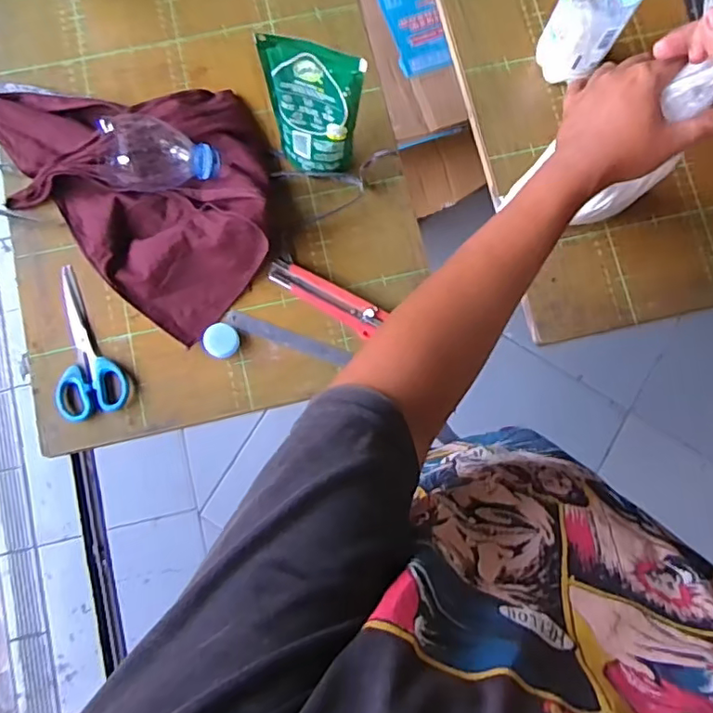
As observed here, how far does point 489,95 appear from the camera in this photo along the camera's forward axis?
605mm

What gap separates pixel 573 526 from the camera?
0.364m

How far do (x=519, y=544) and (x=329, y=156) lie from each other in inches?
15.16

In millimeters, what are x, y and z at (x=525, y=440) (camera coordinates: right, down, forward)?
(146, 73, 496)

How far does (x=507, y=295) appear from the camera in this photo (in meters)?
0.378

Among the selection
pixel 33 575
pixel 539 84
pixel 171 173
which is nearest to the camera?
pixel 171 173

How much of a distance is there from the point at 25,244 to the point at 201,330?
0.195 m

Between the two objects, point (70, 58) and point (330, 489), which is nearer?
point (330, 489)

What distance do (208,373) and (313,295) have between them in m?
0.125

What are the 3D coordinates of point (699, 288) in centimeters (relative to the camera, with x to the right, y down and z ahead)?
(34.9, -6.9, 58.4)

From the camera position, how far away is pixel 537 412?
147.9 cm

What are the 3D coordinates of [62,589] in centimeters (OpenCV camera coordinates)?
(-70.3, 55.9, 137.3)

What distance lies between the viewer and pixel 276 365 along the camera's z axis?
557 mm

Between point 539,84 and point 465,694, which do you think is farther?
point 539,84

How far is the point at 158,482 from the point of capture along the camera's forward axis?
56.31 inches

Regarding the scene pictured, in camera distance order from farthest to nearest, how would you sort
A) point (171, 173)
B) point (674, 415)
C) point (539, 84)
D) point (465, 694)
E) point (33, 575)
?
point (674, 415), point (33, 575), point (539, 84), point (171, 173), point (465, 694)

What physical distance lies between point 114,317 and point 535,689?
478 mm

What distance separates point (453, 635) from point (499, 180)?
1.513 ft

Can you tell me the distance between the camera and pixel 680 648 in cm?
28.7

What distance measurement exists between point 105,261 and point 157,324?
8.0cm

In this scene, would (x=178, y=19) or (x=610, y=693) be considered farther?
(x=178, y=19)

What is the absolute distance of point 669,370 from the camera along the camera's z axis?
1486 millimetres

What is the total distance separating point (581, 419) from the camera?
1503 millimetres
